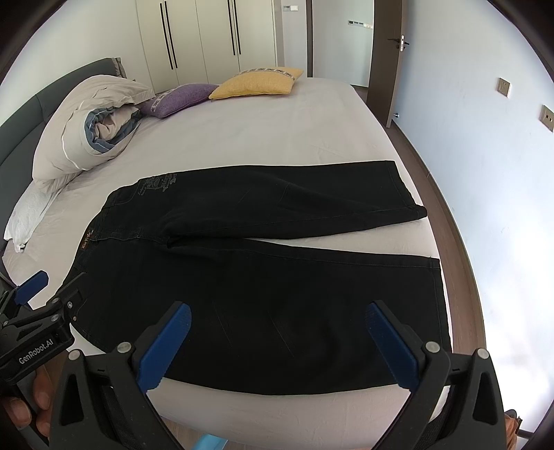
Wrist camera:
the spot at pixel 354,296 distance from lens (m): 0.24
depth of the spot at pixel 383,207 (m): 0.31
the spot at pixel 344,78 rearward offset from the spot at pixel 203,389 (m): 1.93
